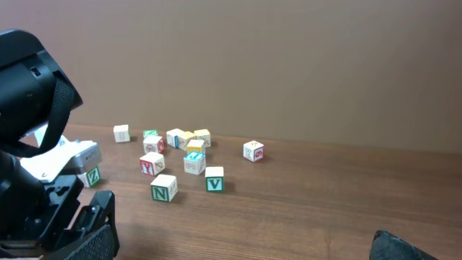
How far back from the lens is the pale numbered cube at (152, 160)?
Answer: 47.5 cm, roughly.
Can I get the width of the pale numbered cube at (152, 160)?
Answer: It's about 4.3 cm across.
